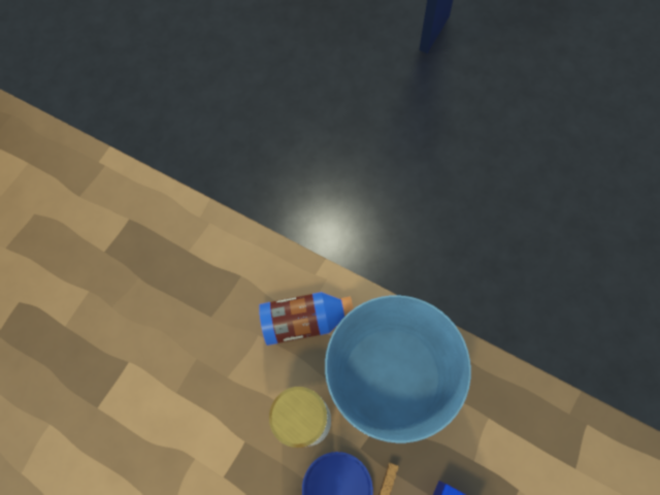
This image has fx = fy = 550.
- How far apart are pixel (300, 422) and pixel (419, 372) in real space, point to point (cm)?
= 20
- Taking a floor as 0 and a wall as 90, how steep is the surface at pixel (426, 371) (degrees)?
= 0
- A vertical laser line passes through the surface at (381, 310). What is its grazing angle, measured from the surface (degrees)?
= 7
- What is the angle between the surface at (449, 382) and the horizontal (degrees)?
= 74
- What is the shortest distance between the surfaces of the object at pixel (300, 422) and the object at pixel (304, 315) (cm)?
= 7
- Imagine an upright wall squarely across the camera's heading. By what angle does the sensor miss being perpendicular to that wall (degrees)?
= 20
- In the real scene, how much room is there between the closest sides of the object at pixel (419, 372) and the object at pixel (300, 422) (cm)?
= 1
